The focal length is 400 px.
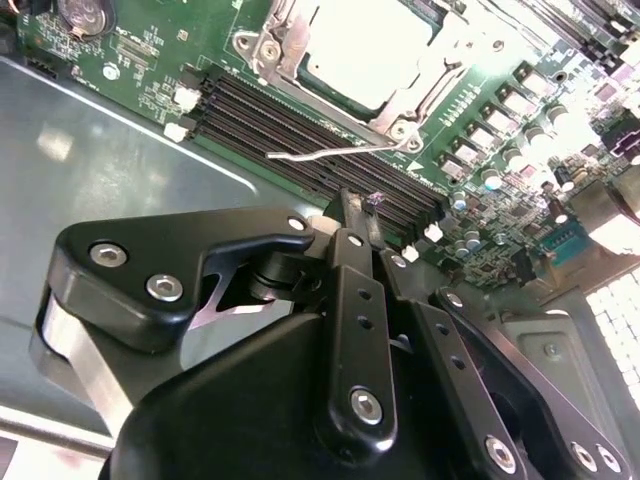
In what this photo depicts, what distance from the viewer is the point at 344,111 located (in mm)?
189

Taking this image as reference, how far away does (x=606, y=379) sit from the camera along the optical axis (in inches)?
7.11

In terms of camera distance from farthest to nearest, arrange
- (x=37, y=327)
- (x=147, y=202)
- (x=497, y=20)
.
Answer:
1. (x=147, y=202)
2. (x=497, y=20)
3. (x=37, y=327)

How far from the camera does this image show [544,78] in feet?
0.542

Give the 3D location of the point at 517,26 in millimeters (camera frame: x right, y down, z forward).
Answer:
(80, -85, 158)

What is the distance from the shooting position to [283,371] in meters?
0.071

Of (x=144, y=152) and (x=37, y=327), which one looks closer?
(x=37, y=327)

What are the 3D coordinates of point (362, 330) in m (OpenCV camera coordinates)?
(0.009, 0.019, 0.080)

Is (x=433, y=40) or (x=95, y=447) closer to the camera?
(x=95, y=447)

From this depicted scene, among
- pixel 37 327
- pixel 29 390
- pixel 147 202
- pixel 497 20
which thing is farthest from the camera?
pixel 147 202

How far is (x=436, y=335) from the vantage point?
0.089 metres

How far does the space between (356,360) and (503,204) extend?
0.593ft

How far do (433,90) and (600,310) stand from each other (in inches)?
5.48

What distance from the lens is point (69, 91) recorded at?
0.196m

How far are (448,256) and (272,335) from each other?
0.196 m

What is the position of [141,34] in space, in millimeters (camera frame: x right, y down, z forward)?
(-81, -93, 178)

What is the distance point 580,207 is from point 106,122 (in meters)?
0.245

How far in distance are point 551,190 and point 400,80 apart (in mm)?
104

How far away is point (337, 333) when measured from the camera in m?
0.076

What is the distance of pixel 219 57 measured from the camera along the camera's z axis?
182 millimetres

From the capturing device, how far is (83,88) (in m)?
0.199

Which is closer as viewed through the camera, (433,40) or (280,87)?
(433,40)

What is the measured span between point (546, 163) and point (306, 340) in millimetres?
176
